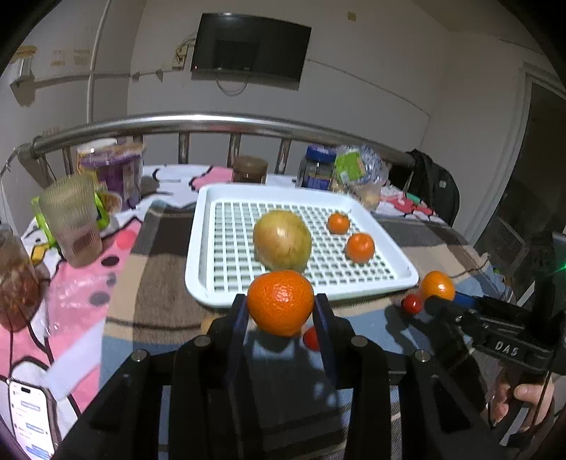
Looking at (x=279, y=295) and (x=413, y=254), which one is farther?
(x=413, y=254)

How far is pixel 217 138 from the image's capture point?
1410 millimetres

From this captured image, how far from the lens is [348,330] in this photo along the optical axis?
8.3cm

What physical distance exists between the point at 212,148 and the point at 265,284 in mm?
1600

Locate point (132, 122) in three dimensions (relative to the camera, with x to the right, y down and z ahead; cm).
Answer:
(-39.0, -31.9, 41.1)

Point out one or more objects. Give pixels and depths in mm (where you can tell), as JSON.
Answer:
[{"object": "white tray", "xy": [201, 269], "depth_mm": 230}, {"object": "big yellow-green fruit", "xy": [282, 240], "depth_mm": 227}, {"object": "red tomato", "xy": [311, 338]}, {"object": "plaid blanket", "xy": [155, 283], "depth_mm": 215}]

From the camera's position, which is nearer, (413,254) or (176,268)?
(176,268)

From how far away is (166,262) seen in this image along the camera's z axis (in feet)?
0.80

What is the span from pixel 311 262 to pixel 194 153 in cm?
149.6

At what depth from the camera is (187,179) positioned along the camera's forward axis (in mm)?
457

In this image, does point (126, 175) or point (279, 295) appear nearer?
point (279, 295)

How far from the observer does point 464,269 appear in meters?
0.39

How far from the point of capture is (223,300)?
0.626 feet

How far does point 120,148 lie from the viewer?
11.45 inches

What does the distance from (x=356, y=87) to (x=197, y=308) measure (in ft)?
6.17

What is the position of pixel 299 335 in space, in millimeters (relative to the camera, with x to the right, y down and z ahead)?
(21, 97, 215)

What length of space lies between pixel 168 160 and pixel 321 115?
122.8cm

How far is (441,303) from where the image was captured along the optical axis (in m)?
0.15
